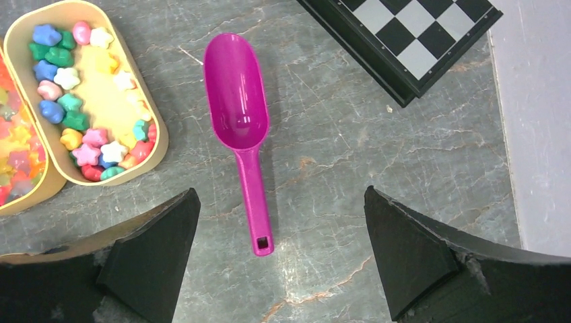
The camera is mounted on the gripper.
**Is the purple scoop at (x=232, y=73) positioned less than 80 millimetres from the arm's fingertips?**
No

